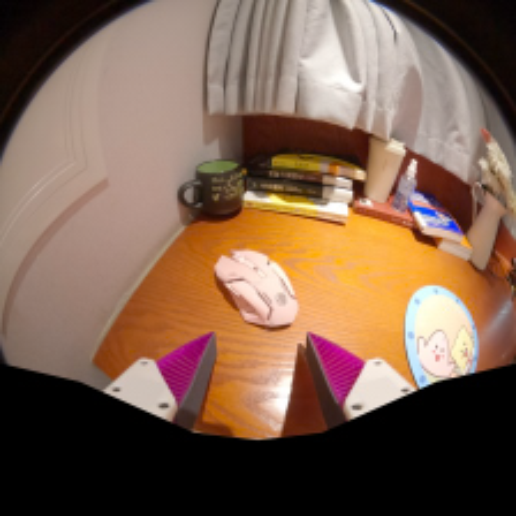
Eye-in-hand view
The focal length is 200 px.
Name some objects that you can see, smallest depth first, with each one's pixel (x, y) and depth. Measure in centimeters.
1. pink computer mouse: [263, 293], 21.3 cm
2. black mug: [219, 183], 31.5 cm
3. white paper cup: [385, 157], 32.5 cm
4. clear spray bottle: [406, 185], 33.3 cm
5. book: [330, 210], 36.0 cm
6. book: [291, 187], 38.7 cm
7. book: [293, 162], 38.9 cm
8. book: [362, 206], 39.0 cm
9. book: [279, 173], 39.2 cm

